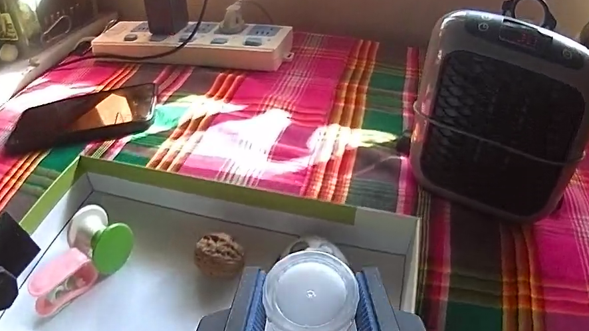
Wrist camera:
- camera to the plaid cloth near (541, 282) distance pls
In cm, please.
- 22.9 cm
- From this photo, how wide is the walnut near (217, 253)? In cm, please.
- 2.8 cm
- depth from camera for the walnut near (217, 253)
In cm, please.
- 22.0 cm
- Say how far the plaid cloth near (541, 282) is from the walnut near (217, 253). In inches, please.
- 8.0 in
